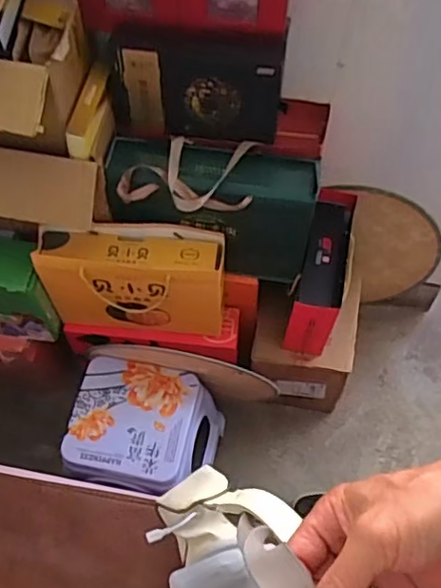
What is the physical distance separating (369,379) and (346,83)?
0.737 metres

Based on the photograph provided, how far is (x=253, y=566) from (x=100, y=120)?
830mm

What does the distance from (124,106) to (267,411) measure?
794 millimetres

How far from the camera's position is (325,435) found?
4.871 feet

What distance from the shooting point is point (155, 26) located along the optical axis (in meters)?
1.007

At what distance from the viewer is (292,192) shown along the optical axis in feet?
3.478

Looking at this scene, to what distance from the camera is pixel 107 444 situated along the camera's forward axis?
1.133 metres

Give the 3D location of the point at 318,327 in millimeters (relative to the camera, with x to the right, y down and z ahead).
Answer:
(194, 73, 1225)

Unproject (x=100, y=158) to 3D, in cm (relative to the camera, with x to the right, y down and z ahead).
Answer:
(-20.2, -21.9, 102.7)

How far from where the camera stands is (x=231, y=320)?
4.336 ft

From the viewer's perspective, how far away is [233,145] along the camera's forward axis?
110.7cm

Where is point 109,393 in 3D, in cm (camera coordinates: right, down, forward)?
(-22.6, 20.5, 120.2)

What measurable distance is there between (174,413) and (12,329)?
421mm

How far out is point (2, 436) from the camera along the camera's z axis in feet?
4.885

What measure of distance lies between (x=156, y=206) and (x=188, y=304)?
7.97 inches

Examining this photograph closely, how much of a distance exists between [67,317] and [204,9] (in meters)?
0.640

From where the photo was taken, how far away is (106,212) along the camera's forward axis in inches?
44.77

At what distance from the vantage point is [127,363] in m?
1.242
